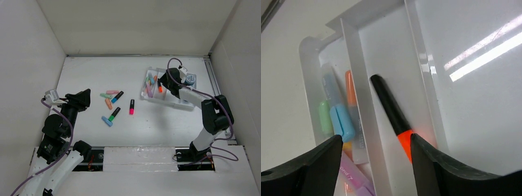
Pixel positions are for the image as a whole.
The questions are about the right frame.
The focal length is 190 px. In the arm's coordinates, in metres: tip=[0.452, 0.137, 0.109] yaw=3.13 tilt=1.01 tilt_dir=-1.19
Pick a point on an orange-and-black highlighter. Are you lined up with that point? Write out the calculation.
Orange-and-black highlighter: at (391, 115)
Going straight down, the gripper lands at: (408, 132)
Gap right in the image ≈ -0.019 m
Gap up in the image ≈ 0.019 m
Image right, in the arm's axes = (cos(yaw), sin(yaw)) = (cos(3.13), sin(3.13)) = (-1.000, 0.012)
Image up, in the arm's axes = (-sin(yaw), cos(yaw)) = (-0.012, -1.000)
Move = gap right × image right + gap up × image up = -0.019 × (-1.000, 0.012) + 0.019 × (-0.012, -1.000) = (0.019, -0.019) m
Target = tip + move = (0.452, 0.137) + (0.019, -0.019) = (0.471, 0.118) m
Distance to move = √(0.019² + (-0.019)²) = 0.027 m
Lined up (within 0.02 m)? 0.027 ≥ 0.02, so no
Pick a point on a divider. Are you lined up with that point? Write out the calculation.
Divider: at (365, 122)
Going straight down, the gripper lands at: (408, 132)
Gap right in the image ≈ -0.046 m
Gap up in the image ≈ 0.011 m
Image right, in the arm's axes = (cos(yaw), sin(yaw)) = (cos(3.13), sin(3.13)) = (-1.000, 0.012)
Image up, in the arm's axes = (-sin(yaw), cos(yaw)) = (-0.012, -1.000)
Move = gap right × image right + gap up × image up = -0.046 × (-1.000, 0.012) + 0.011 × (-0.012, -1.000) = (0.046, -0.012) m
Target = tip + move = (0.452, 0.137) + (0.046, -0.012) = (0.498, 0.125) m
Distance to move = √(0.046² + (-0.012)²) = 0.048 m
Lined up (within 0.02 m)? 0.048 ≥ 0.02, so no
